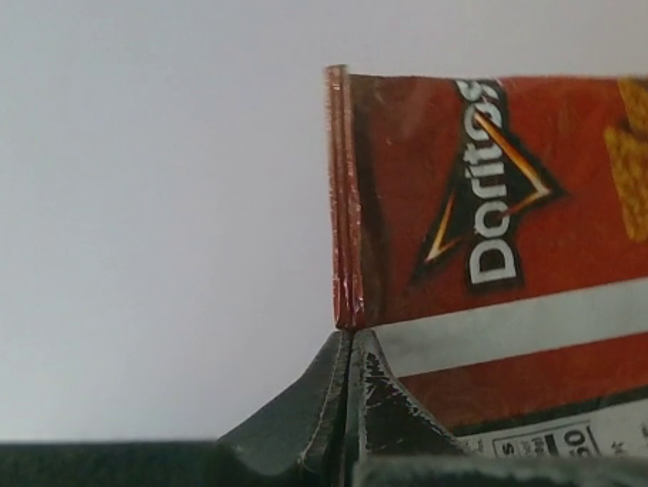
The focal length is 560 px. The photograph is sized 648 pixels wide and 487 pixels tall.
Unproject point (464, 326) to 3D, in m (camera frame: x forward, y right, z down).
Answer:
(0.167, 0.043, 0.025)

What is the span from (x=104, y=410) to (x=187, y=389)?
0.249 feet

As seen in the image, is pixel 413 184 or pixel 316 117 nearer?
pixel 413 184

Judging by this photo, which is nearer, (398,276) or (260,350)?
(398,276)

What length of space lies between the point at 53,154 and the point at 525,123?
40.8 centimetres

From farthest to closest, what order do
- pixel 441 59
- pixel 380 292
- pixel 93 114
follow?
pixel 441 59 > pixel 93 114 > pixel 380 292

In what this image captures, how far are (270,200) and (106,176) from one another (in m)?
0.137

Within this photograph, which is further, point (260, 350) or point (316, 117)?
point (260, 350)

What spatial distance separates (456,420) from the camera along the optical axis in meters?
0.161

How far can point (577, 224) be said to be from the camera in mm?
176

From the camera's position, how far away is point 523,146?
17.9 cm

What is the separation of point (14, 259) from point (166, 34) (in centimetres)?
22.4

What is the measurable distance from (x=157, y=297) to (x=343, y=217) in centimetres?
39.2

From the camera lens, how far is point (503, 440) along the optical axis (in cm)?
16.0

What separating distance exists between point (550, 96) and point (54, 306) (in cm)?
45.8

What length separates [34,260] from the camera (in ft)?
1.612

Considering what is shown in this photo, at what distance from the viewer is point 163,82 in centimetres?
47.2

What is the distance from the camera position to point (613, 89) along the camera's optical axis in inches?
7.35

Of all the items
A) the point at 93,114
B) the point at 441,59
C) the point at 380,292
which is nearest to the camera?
the point at 380,292

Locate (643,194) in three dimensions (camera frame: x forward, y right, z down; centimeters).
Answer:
(17.9, 10.9, -1.7)

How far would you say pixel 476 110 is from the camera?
0.590 feet

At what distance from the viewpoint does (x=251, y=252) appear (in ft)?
1.717

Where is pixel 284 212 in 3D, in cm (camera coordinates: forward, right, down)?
(52.1, -3.5, -2.9)
